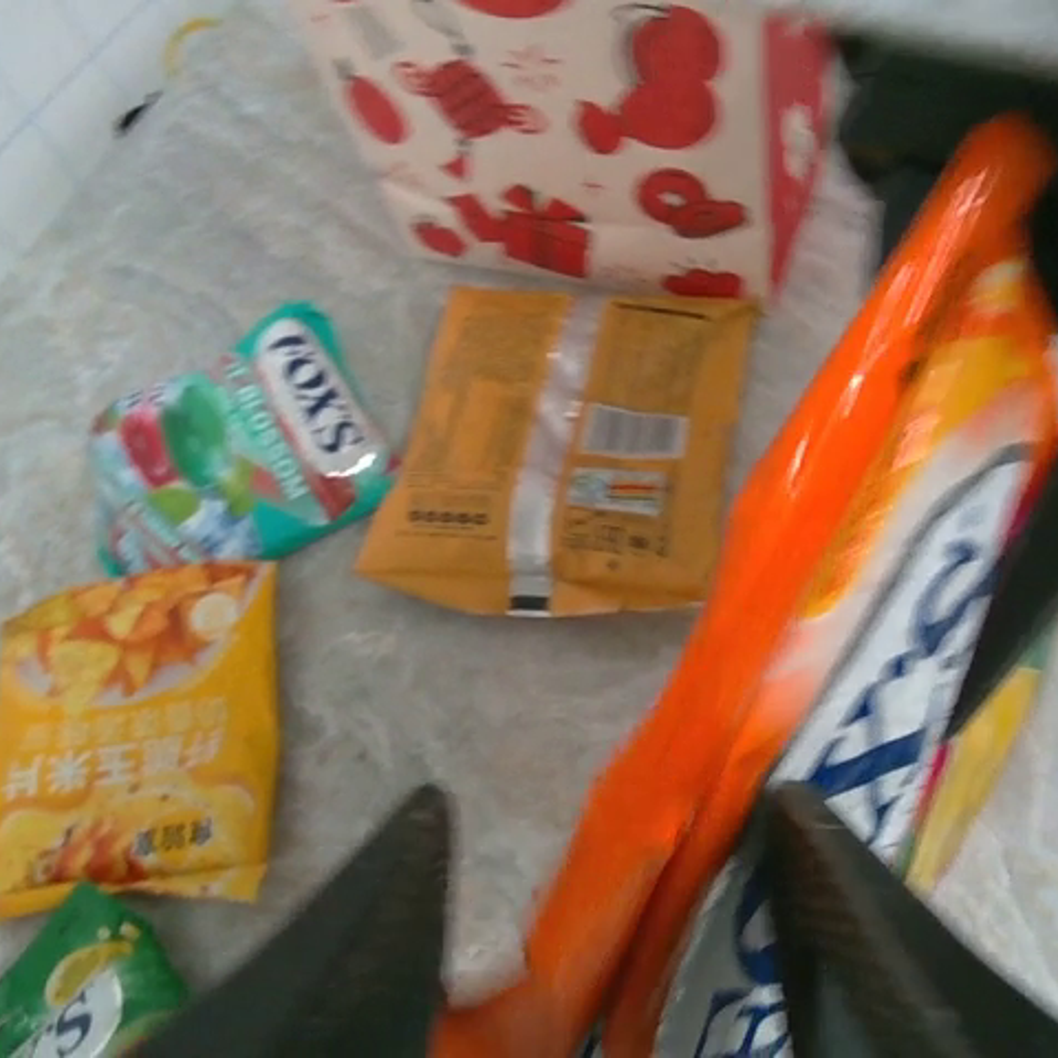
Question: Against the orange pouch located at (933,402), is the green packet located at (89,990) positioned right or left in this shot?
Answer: left

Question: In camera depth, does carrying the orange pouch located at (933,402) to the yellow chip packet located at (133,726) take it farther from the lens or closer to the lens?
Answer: farther

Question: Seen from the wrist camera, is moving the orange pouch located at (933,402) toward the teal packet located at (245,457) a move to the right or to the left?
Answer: left

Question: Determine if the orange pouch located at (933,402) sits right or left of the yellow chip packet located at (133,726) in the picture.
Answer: right

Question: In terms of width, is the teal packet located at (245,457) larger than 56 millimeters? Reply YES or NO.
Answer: YES

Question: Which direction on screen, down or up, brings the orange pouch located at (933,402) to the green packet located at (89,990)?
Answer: down

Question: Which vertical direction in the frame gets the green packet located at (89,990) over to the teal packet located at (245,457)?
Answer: up

